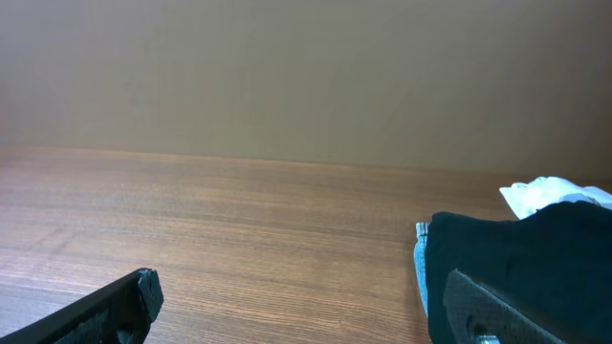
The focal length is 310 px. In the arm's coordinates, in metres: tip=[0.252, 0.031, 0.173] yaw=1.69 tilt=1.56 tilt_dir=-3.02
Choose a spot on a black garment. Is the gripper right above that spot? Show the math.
Black garment: pixel (535, 249)
Where the gripper would land: below the picture
Error right in the picture ~ 0.279 m
Error up in the picture ~ 0.223 m
Picture right, in the arm's axes = (cos(yaw), sin(yaw)) = (cos(1.69), sin(1.69)) = (-0.119, 0.993)
Picture up, in the arm's axes = (-sin(yaw), cos(yaw)) = (-0.993, -0.119)
Move = error right * picture right + error up * picture up = 0.279 * (-0.119, 0.993) + 0.223 * (-0.993, -0.119) = (-0.255, 0.251) m
New position = tip + move = (0.252, 0.031) + (-0.255, 0.251) = (-0.003, 0.282) m
Length of the move = sqrt((-0.255)**2 + 0.251**2) = 0.358 m
Lined up (within 0.02 m)? 0.358 >= 0.02, so no
